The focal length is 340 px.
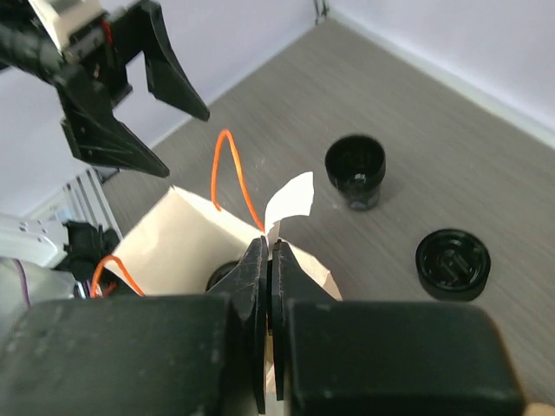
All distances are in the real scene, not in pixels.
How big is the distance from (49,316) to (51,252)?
60.8 centimetres

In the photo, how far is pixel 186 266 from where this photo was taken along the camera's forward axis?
44.8 cm

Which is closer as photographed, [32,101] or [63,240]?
[63,240]

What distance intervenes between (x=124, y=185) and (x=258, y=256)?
76.7cm

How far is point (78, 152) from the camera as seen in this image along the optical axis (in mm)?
314

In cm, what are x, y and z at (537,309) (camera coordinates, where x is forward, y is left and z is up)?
(45.9, -35.3, -14.0)

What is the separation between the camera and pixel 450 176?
57.8cm

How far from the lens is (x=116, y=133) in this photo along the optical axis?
30.1cm

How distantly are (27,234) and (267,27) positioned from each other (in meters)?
0.704

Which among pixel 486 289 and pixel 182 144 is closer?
pixel 486 289

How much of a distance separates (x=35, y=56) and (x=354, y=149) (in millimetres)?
417

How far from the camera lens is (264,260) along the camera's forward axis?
117 mm

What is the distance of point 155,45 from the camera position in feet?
1.111

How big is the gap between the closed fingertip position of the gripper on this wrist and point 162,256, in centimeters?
29.6

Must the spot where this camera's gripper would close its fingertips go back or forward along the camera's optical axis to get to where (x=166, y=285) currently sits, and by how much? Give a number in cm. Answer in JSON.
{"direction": "forward", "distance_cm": 28.1}

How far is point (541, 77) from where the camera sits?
1.745ft

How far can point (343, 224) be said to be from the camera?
0.593 metres

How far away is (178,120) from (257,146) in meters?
0.281

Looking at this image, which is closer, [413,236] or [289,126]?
[413,236]

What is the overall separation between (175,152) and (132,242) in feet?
1.493

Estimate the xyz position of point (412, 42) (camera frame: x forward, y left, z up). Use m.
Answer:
(0.719, -0.285, 0.352)

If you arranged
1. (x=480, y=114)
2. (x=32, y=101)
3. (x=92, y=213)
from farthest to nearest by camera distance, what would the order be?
1. (x=92, y=213)
2. (x=32, y=101)
3. (x=480, y=114)

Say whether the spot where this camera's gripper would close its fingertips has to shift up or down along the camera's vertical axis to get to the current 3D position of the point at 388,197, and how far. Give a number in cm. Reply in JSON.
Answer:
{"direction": "up", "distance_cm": 3.6}

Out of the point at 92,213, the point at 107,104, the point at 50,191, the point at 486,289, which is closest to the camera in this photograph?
the point at 107,104

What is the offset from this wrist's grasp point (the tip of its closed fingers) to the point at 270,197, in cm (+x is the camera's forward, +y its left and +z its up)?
(51.3, 1.4, 3.8)

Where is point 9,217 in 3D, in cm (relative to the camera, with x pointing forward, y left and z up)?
(50.5, 40.4, -1.4)

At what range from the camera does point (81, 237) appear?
579 millimetres
